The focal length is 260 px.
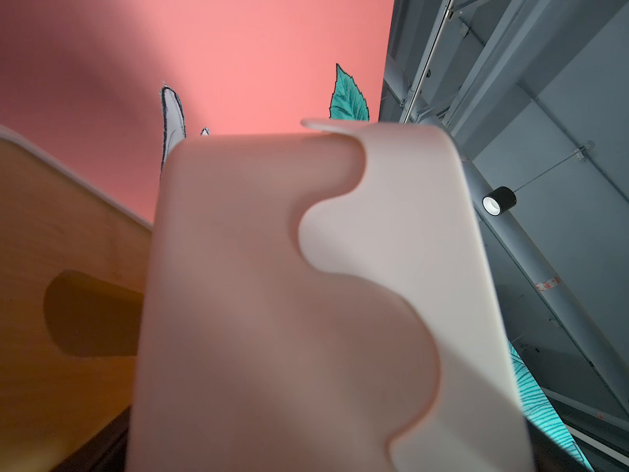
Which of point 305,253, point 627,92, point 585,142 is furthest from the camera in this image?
point 585,142

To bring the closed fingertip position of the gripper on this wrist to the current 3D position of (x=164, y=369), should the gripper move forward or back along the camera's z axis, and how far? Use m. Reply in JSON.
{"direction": "back", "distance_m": 0.036}

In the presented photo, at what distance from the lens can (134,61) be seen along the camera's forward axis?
1.030ft

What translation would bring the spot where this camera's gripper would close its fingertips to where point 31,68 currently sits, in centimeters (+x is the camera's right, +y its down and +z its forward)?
(-29.4, -21.0, 17.5)

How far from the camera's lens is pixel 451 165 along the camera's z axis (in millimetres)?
69

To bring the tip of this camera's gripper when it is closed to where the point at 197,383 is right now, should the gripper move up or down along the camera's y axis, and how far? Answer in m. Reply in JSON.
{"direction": "up", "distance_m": 0.017}

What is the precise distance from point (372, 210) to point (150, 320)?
0.192 feet

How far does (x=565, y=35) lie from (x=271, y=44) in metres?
2.589

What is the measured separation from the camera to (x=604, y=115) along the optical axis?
1815 mm

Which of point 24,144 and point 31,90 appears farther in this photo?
point 31,90

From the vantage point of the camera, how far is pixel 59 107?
0.312m

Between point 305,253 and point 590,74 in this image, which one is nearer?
point 305,253

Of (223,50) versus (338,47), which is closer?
(223,50)

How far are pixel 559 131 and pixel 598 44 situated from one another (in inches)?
22.54

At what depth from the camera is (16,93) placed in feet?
0.919

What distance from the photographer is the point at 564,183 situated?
220.0 cm

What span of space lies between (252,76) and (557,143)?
2784 mm

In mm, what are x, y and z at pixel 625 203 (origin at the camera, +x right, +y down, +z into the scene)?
(2239, -221, 1874)

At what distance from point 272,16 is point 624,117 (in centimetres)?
257.3

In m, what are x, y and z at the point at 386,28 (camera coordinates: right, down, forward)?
(0.134, -0.361, 0.481)

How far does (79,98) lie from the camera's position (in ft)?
1.032

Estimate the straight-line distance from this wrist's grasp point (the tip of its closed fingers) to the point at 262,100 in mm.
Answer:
458

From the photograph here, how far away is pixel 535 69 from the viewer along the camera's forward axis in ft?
6.887

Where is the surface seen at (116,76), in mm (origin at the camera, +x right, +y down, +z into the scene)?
(-239, -181, 318)

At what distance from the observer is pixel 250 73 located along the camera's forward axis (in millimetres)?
405

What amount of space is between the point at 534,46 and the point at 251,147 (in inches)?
105.50

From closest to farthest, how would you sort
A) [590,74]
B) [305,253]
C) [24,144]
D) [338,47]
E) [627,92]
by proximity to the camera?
[305,253] → [24,144] → [338,47] → [627,92] → [590,74]
